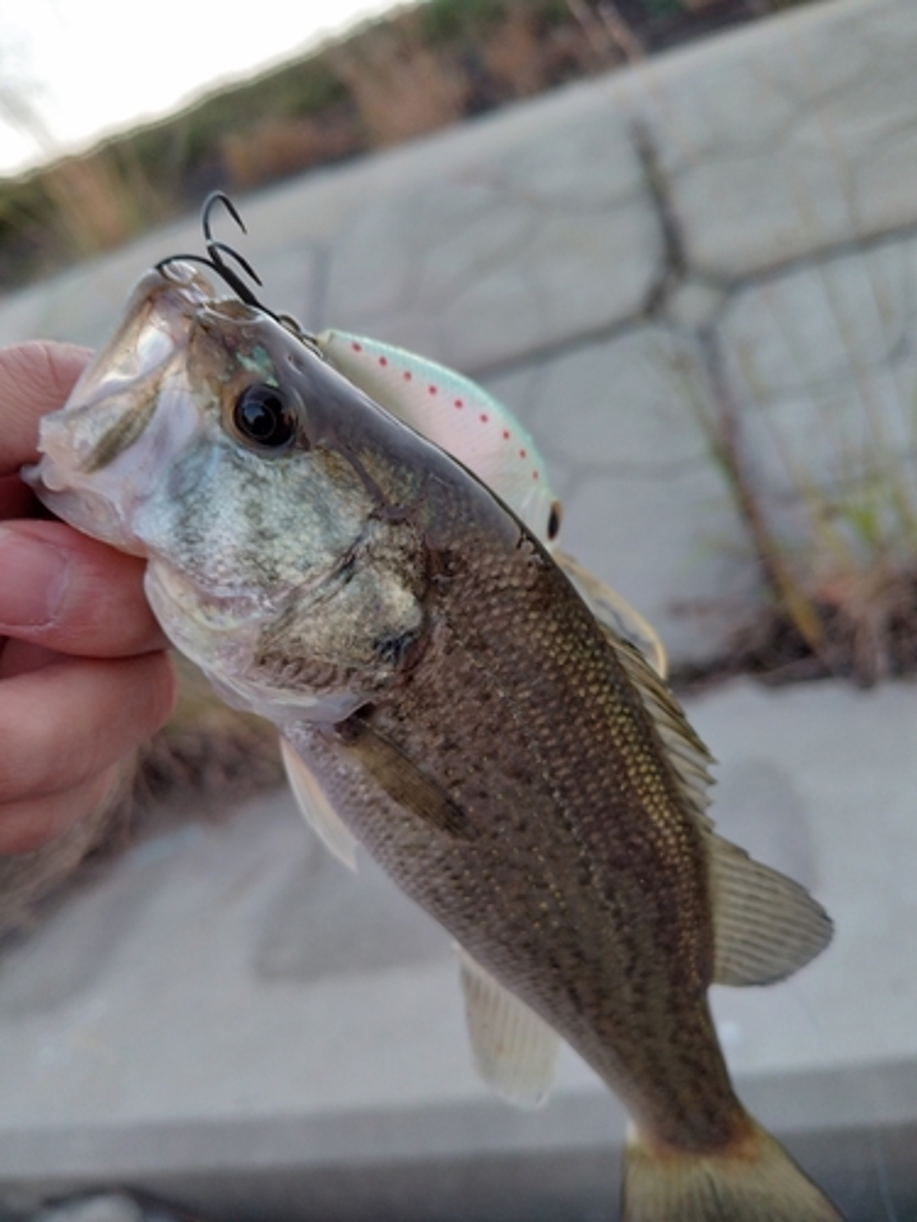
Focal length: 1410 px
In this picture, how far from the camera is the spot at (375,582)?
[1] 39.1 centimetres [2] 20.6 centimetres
[2]
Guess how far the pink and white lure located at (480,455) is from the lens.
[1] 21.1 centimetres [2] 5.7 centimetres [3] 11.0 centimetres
[1]
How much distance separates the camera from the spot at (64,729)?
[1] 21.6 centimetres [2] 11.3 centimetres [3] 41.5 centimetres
[1]
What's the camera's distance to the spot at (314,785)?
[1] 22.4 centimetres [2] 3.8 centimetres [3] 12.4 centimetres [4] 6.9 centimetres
[1]
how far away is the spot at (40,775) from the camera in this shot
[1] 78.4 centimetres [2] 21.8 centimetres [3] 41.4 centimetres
[2]
